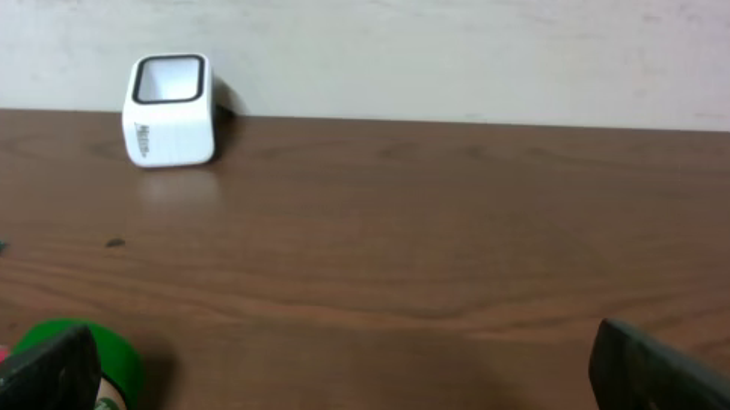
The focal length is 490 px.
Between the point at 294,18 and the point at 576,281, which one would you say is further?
the point at 294,18

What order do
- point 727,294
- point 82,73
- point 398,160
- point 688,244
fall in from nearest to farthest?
1. point 727,294
2. point 688,244
3. point 398,160
4. point 82,73

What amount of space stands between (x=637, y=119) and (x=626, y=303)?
0.330 metres

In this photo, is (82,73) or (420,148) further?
(82,73)

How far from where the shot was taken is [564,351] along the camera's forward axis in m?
0.313

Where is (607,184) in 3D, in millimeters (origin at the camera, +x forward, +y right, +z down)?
(489, 235, -20)

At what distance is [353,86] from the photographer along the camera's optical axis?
59.0 centimetres

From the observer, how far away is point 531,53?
0.559 meters

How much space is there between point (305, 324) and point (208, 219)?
0.153 metres

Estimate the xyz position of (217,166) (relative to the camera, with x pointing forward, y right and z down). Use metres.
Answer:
(0.506, -0.155, -0.040)

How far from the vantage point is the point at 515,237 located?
413 millimetres

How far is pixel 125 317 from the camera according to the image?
323 mm

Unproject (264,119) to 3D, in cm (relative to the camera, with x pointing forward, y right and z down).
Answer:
(60.8, -12.7, -10.7)

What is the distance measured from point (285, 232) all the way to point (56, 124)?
0.388m

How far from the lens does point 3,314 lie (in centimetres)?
32.0

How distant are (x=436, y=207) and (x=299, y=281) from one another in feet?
0.501

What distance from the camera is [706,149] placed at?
1.828 ft

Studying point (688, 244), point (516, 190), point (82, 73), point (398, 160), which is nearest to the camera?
point (688, 244)

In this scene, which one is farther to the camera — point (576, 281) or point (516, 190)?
point (516, 190)

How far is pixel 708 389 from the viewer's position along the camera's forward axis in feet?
0.230

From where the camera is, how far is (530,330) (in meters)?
0.326

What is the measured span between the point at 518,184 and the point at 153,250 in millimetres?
339

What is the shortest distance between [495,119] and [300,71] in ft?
0.801
